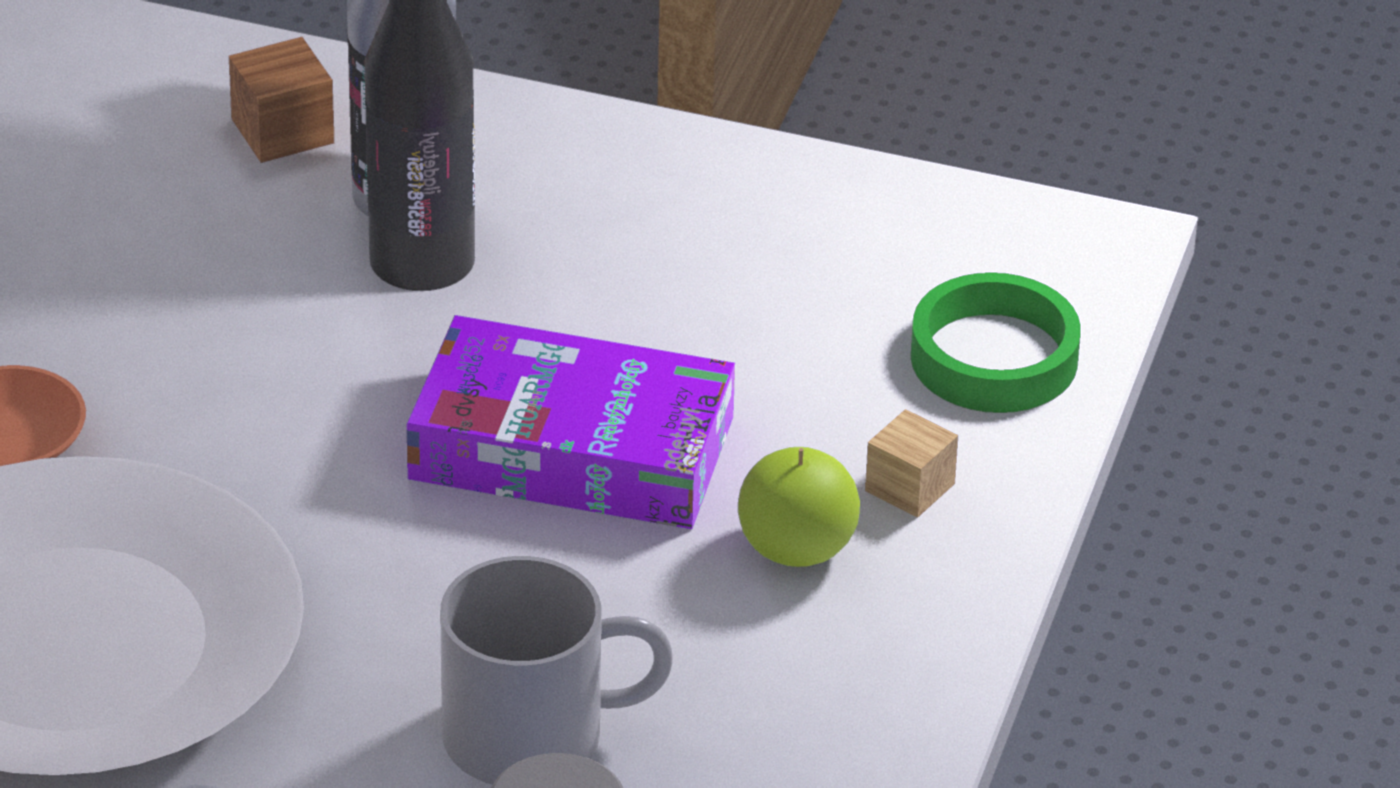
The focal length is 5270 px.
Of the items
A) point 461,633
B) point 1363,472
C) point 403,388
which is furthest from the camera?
point 1363,472

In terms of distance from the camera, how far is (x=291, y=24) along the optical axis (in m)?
4.69

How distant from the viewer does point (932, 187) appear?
9.994 feet

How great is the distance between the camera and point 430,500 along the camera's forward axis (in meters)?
2.83

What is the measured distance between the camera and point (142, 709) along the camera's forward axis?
269.6 centimetres

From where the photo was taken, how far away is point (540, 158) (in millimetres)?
3059

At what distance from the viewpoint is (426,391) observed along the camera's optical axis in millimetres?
2835

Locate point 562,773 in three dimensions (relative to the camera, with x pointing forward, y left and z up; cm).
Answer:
(251.7, 6.6, -18.1)

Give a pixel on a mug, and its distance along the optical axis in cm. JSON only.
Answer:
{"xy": [530, 664], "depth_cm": 260.9}

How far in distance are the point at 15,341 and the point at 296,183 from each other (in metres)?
0.21

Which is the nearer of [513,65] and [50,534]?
[50,534]

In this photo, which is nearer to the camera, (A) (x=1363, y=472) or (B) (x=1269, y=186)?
(A) (x=1363, y=472)

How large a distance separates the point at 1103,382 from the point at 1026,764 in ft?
3.66

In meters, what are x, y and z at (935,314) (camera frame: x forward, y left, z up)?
(2.934, -0.131, 0.044)

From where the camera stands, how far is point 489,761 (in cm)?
265.5

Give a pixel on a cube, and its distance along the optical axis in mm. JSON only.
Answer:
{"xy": [281, 99], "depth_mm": 3028}

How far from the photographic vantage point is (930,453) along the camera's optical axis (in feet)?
9.23

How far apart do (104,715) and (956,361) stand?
0.52 m

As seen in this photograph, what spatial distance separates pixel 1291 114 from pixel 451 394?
1.92m
